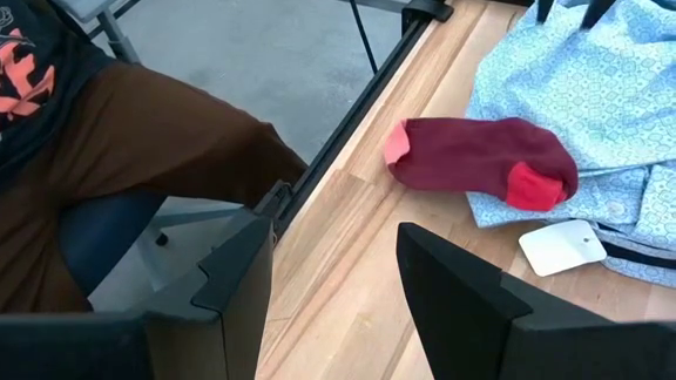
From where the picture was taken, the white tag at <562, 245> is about 29.3 cm away.
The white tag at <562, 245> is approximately 3.5 cm in width.
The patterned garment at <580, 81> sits 31.4 cm from the camera.
